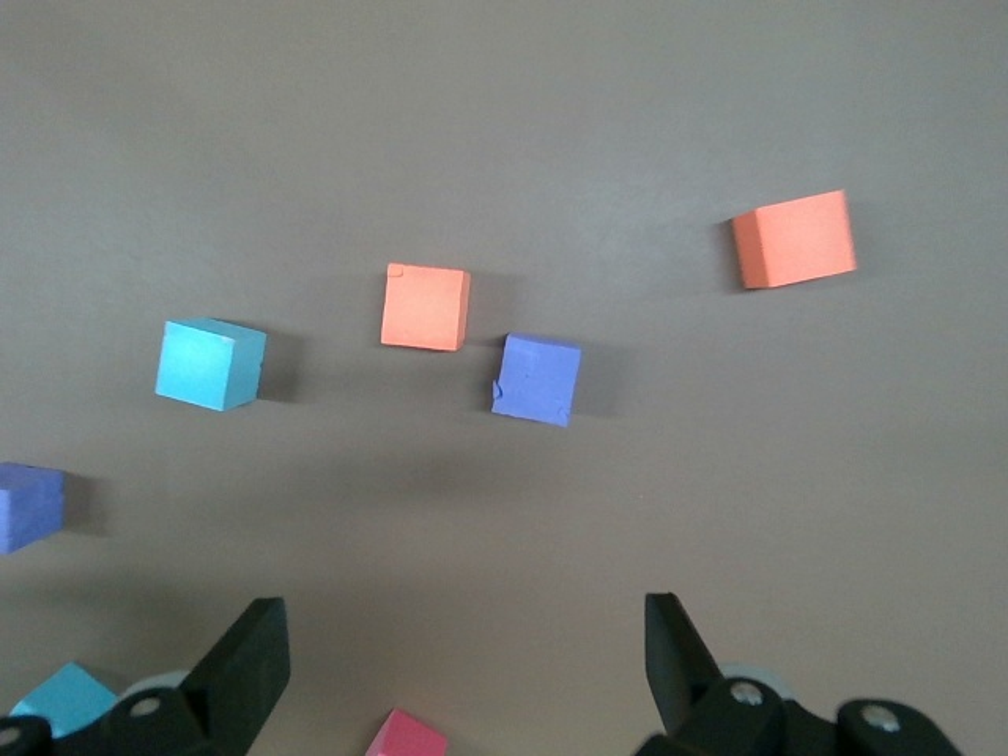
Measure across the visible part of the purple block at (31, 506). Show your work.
Physical size ≈ 6.7 cm
Opposite edges: (31, 466), (31, 541)
Size in the image = 541 - 466 = 75 px
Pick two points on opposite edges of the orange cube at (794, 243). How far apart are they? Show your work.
Physical size ≈ 5.8 cm
Opposite edges: (786, 202), (803, 281)
Size in the image = √((803 - 786)² + (281 - 202)²) = 81 px
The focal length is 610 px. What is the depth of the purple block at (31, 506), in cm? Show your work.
Depth = focal length × physical size / size in the image = 610 × 6.7 / 75 = 54.5 cm
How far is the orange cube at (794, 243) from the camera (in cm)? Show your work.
Depth = focal length × physical size / size in the image = 610 × 5.8 / 81 = 43.7 cm
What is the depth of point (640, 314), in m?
0.515
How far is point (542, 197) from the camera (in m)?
0.506
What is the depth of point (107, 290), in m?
0.543
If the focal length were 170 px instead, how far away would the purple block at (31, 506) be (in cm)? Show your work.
Depth = focal length × physical size / size in the image = 170 × 6.7 / 75 = 15.2 cm
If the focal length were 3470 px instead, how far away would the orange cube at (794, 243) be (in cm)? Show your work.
Depth = focal length × physical size / size in the image = 3470 × 5.8 / 81 = 248.5 cm
